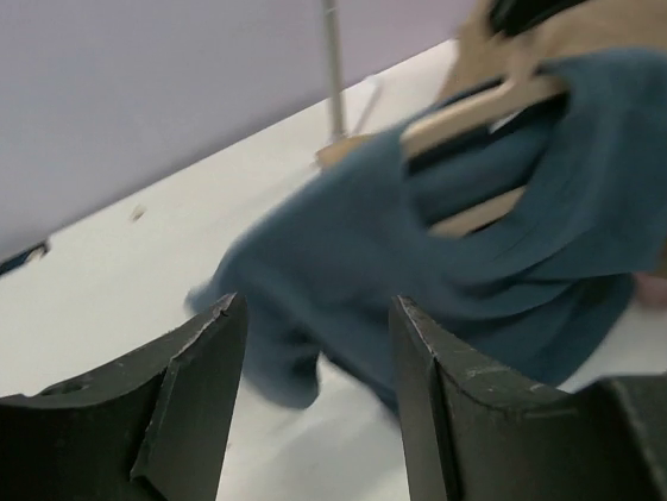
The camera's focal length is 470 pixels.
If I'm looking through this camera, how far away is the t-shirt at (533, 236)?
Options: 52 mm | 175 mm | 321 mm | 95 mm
321 mm
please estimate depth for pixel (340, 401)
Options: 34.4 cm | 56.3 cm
56.3 cm
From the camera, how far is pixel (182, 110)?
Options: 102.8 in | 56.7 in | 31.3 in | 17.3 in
31.3 in
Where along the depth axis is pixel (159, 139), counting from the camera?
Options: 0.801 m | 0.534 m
0.801 m
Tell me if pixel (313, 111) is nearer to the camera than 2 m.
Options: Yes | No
Yes
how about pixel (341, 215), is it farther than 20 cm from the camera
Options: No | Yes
Yes
